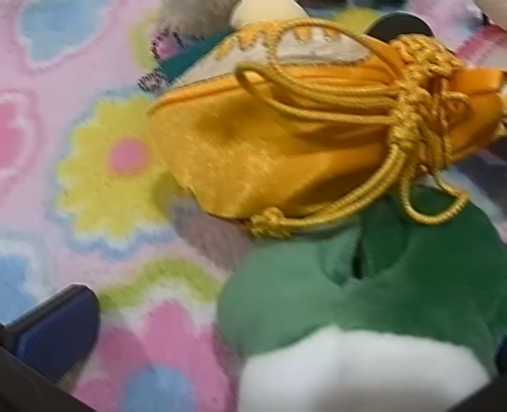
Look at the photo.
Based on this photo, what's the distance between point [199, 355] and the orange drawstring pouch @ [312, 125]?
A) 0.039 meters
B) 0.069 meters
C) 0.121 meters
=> B)
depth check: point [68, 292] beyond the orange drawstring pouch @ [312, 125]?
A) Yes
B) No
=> A)
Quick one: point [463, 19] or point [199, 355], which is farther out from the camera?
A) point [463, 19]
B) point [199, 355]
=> A)
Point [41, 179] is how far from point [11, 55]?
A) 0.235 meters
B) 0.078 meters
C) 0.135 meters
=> B)
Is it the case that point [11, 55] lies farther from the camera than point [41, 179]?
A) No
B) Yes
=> B)
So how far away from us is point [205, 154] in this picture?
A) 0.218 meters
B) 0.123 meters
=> B)
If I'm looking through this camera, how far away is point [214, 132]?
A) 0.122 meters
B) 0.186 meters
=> A)
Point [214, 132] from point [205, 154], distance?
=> 0.006 meters
